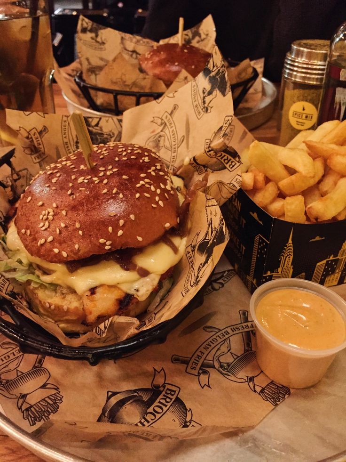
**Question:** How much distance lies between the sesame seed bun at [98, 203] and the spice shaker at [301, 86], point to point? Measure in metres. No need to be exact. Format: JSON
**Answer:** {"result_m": 0.29}

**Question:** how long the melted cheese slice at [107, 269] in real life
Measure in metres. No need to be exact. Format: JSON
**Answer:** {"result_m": 0.12}

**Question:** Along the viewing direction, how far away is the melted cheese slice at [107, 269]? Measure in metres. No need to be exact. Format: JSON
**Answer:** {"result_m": 0.42}

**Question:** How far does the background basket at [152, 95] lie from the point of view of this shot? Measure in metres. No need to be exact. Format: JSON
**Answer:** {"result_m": 0.58}

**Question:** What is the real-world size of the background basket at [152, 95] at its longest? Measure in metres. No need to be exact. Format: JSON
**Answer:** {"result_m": 0.18}

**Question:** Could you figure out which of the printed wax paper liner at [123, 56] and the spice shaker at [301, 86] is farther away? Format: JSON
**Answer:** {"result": "printed wax paper liner"}

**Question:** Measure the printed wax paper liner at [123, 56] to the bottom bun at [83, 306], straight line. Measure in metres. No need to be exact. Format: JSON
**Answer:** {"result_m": 0.39}

